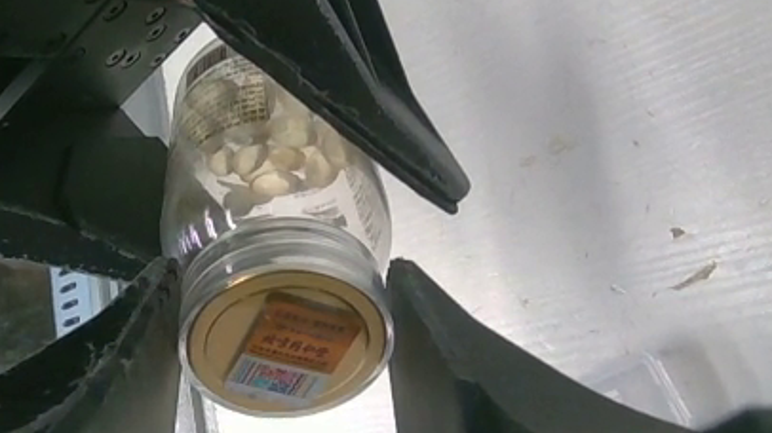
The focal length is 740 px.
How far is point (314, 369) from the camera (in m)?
0.138
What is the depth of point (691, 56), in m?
0.262
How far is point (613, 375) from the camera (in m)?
0.264
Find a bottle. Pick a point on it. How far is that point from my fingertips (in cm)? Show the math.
Where the fingertips would meet: pixel (288, 275), depth ≈ 14.9 cm
Bottle: pixel (274, 209), depth ≈ 13.9 cm
Ahead = object depth − fingertip depth = 13.9 − 14.9 = -1.0 cm
Right of the fingertips ≈ -0.3 cm
Down from the fingertips ≈ -1.3 cm
Total distance = √(ahead² + right² + down²) = √((-1.0)² + (-0.3)² + (-1.3)²) = 1.7 cm
